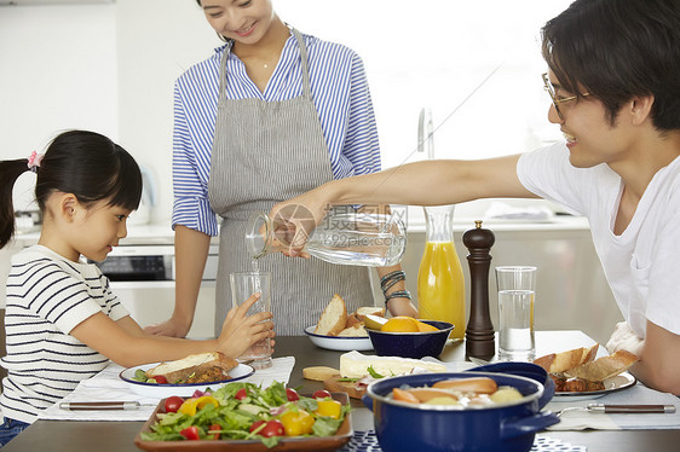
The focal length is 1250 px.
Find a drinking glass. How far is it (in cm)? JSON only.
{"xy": [261, 305], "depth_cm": 207.6}
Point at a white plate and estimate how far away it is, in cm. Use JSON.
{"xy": [178, 388], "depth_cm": 183.8}
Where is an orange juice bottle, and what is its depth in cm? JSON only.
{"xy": [442, 273], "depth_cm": 222.5}
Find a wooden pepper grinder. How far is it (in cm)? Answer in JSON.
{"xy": [479, 294], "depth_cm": 213.7}
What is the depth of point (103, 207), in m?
2.355
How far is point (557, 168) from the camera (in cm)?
227.0
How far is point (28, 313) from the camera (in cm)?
218.1
